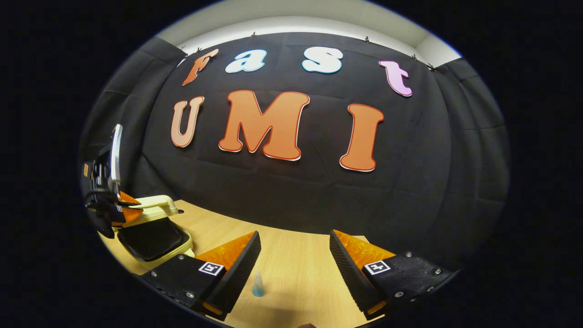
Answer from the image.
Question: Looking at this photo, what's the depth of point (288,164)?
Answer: 56.1 centimeters.

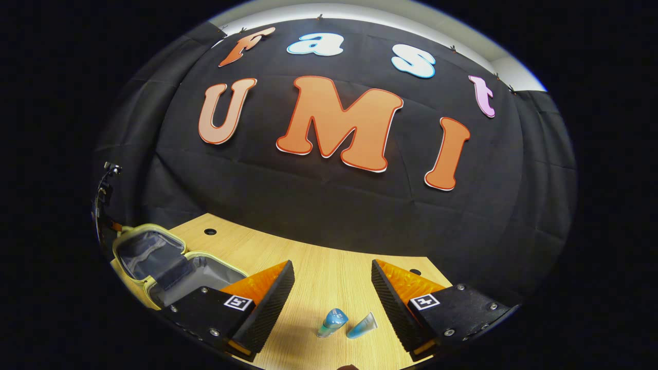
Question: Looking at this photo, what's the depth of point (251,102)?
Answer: 45.6 centimeters.

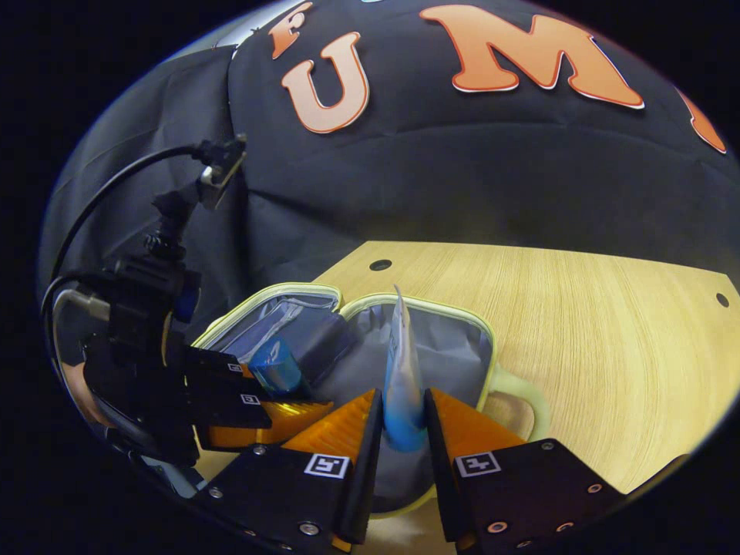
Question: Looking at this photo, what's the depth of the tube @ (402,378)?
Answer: 12.0 centimeters.

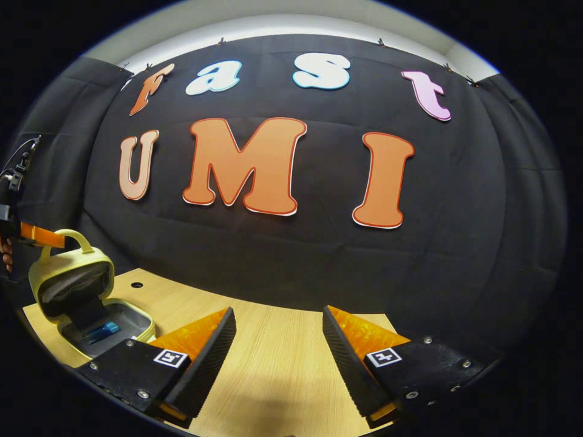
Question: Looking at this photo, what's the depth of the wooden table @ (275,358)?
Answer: 37.4 centimeters.

